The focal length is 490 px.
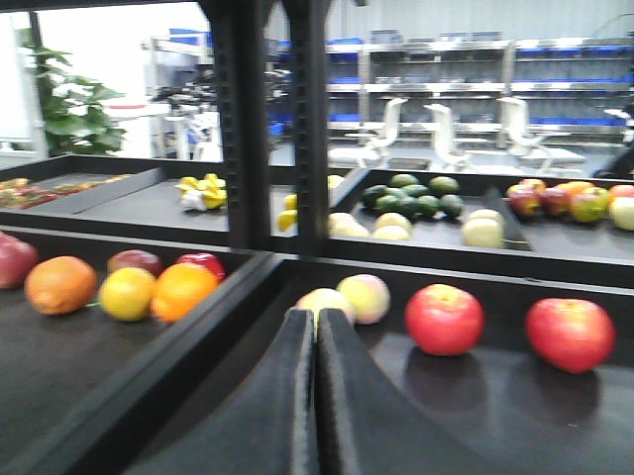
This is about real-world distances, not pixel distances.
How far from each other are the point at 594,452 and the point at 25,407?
0.62 metres

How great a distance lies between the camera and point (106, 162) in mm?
1869

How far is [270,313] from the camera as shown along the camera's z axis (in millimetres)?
757

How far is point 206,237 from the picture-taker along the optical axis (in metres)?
1.00

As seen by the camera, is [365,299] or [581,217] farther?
[581,217]

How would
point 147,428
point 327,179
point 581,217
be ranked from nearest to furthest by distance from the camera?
point 147,428
point 327,179
point 581,217

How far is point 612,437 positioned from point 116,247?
0.82 meters

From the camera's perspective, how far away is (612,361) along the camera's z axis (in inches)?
25.68

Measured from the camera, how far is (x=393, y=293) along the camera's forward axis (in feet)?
2.58

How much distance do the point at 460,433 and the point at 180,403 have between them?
30.3 cm

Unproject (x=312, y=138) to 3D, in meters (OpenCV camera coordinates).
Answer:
(-0.003, -0.137, 0.793)

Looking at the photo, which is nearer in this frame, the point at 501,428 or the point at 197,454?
the point at 197,454

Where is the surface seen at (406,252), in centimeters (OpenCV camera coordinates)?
(16.5, 5.4, 87.9)

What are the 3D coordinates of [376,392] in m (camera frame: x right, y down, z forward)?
(0.010, 0.028, 0.080)

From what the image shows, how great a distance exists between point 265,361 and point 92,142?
2913 millimetres

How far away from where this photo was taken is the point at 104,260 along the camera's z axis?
954mm

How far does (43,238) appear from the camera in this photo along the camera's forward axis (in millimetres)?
982

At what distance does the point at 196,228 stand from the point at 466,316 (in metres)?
0.59

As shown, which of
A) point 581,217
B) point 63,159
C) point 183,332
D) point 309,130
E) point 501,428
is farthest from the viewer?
point 63,159

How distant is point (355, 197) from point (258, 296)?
0.69 metres

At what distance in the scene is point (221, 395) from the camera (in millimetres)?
573

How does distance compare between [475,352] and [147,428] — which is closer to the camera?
[147,428]

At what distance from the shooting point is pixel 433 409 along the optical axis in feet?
1.84
